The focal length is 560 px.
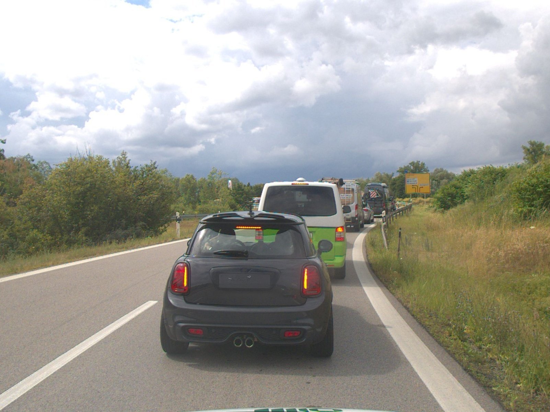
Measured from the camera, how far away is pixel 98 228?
30.3 m

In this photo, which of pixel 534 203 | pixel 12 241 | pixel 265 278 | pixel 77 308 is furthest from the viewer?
pixel 534 203

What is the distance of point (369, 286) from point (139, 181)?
70.4ft

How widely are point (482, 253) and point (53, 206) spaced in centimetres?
1990

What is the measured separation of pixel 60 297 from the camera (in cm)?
899

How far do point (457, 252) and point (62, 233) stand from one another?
62.8 feet

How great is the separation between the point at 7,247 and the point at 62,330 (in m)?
15.8

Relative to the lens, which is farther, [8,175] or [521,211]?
[8,175]

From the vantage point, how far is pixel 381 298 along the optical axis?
9087 millimetres

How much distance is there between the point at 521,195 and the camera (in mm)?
25008

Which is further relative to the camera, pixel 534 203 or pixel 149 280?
pixel 534 203

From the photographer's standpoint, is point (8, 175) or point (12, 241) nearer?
point (12, 241)

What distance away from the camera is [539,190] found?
78.7 feet

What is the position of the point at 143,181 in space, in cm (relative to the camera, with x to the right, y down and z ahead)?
(-691, -121, 2896)

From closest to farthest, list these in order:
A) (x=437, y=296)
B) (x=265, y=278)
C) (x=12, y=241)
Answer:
(x=265, y=278) → (x=437, y=296) → (x=12, y=241)

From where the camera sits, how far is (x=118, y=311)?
7.87m

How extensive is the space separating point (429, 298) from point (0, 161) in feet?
236

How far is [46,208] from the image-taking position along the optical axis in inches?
1163

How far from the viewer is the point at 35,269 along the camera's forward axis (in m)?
12.7

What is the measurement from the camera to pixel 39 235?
73.8 ft

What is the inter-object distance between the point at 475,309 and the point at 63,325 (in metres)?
5.14

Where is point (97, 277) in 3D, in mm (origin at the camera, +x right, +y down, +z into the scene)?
(-3641, 1399, 11375)

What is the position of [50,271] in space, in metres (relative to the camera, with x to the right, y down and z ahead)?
(-4.99, 1.39, 12.30)
